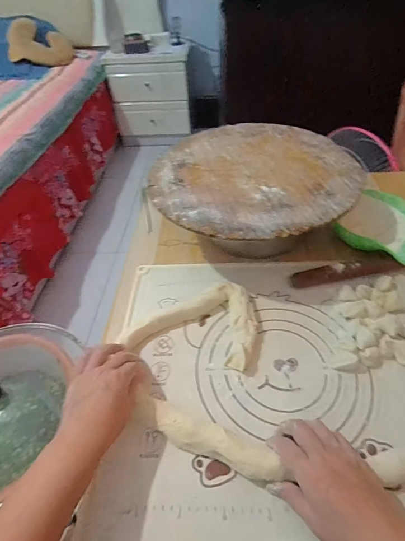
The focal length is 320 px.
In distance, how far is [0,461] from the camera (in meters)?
0.535

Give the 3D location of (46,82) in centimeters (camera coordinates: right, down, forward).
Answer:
(-70.3, -84.4, 142.5)

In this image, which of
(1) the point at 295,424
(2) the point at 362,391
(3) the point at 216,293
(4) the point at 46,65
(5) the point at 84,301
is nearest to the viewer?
(1) the point at 295,424

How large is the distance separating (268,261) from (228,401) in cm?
25.1

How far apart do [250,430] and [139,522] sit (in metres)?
0.155

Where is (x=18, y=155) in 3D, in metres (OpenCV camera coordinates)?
(-0.618, -0.386, 1.062)

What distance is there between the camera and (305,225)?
1.463ft

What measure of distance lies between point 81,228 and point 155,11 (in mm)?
1389

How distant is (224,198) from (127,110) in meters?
1.661

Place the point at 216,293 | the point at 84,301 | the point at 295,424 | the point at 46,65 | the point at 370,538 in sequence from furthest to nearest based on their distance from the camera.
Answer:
the point at 46,65, the point at 84,301, the point at 216,293, the point at 295,424, the point at 370,538

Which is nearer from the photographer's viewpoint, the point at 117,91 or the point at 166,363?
the point at 166,363

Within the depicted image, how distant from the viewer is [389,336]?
1.458 feet

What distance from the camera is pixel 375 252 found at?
522 mm

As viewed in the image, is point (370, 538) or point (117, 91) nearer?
point (370, 538)

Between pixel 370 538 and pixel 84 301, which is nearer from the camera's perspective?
pixel 370 538

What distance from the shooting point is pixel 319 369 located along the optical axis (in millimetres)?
434

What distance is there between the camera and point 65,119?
1.338 meters

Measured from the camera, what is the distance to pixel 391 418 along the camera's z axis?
38.8cm

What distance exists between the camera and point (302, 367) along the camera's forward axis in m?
0.441

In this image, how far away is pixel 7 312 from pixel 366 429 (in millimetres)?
1037

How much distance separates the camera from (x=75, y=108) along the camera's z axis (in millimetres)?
1403

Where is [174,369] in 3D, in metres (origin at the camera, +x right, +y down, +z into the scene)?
(-0.040, 0.142, 0.454)

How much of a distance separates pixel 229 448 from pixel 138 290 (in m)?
0.302
